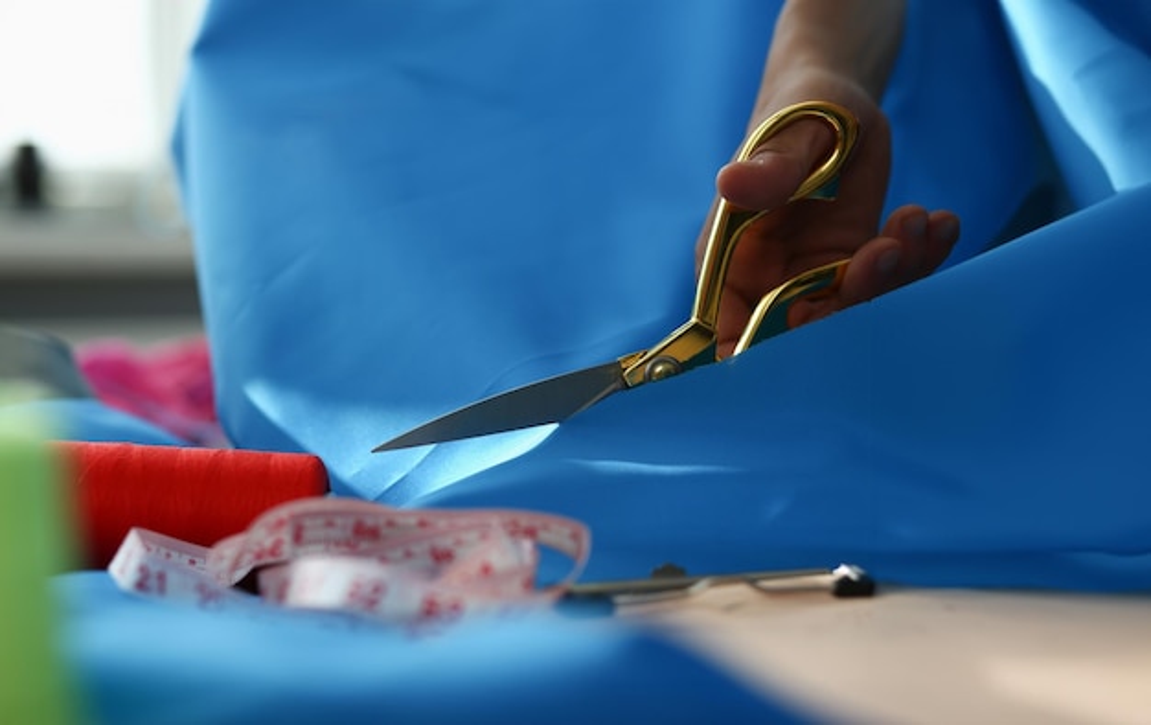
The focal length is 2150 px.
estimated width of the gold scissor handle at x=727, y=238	1.9 inches
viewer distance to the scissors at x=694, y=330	30.4 inches
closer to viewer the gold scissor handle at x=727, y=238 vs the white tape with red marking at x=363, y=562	the white tape with red marking
